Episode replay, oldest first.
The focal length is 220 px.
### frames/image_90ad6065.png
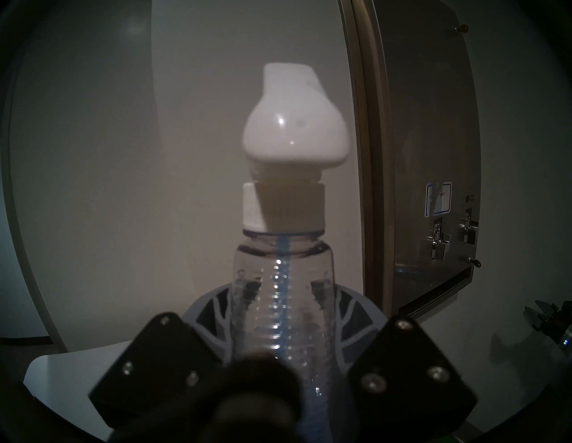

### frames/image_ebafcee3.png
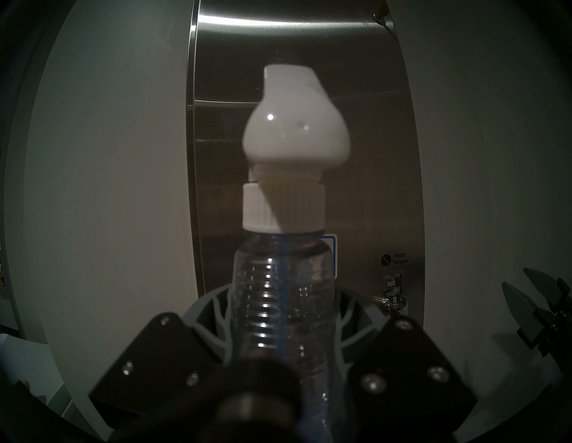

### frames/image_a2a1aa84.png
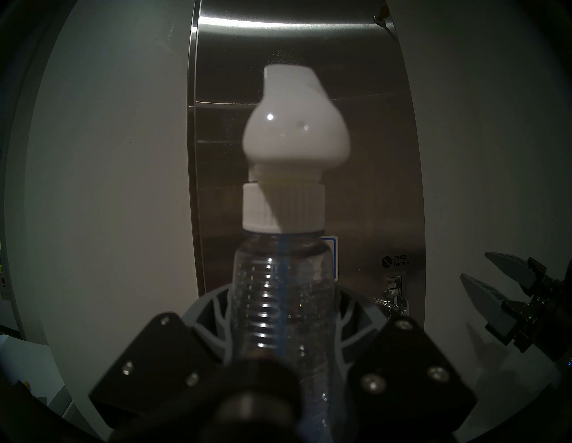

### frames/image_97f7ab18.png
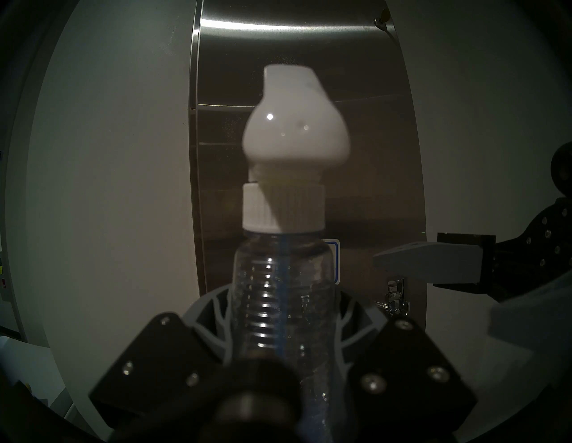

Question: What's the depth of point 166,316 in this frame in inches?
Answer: The camera's distance to point 166,316 comes out to 3.1 inches.

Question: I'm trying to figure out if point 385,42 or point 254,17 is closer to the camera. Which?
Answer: Between point 385,42 and point 254,17, the one more in the foreground is point 254,17.

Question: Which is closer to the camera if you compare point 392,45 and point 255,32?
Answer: When point 392,45 and point 255,32 are compared by distance to the camera, the closer is point 255,32.

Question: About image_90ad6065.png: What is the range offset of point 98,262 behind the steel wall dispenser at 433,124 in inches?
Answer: Point 98,262 sits deeper in the scene than the steel wall dispenser at 433,124, by 4.5 inches.

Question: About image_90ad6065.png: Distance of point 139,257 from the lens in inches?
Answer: The distance between the lens and point 139,257 is 18.9 inches.

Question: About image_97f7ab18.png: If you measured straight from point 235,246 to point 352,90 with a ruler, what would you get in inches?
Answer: The distance separating point 235,246 and point 352,90 is roughly 9.9 inches.

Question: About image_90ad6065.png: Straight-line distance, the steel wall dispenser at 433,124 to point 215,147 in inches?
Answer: As the crow flies, the steel wall dispenser at 433,124 to point 215,147 is 13.9 inches.

